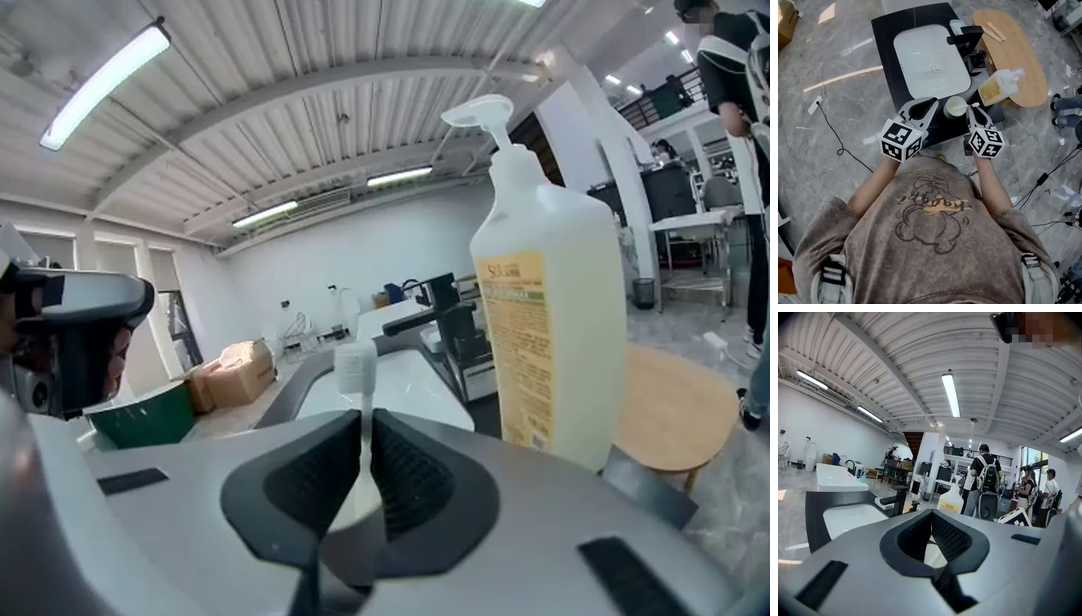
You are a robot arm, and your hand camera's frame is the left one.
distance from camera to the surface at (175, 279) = 117.4 in.
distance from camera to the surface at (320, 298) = 177.3 in.
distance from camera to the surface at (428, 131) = 112.4 in.
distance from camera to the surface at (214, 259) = 154.2 in.
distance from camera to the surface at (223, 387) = 89.1 in.
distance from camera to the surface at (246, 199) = 111.5 in.
